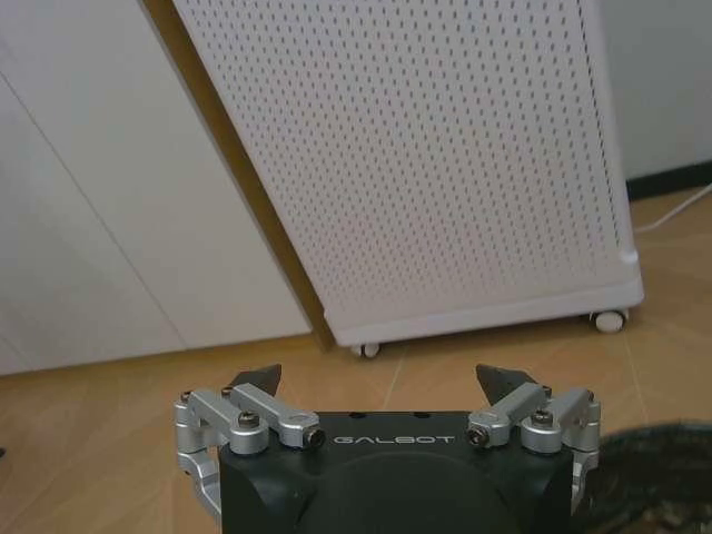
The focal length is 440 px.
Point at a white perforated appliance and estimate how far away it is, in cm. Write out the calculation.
Pixel: (428, 139)
Endpoints: (261, 178), (615, 143)
Apparent size = √((615 - 261)² + (178 - 143)²) = 356 px
Physical size ≈ 54.5 cm
Distance = focal length · physical size / apparent size = 440 · 54.5 / 356 = 67.4 cm
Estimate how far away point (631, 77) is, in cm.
95.0
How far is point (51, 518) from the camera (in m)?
0.844
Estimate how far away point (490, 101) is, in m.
0.592
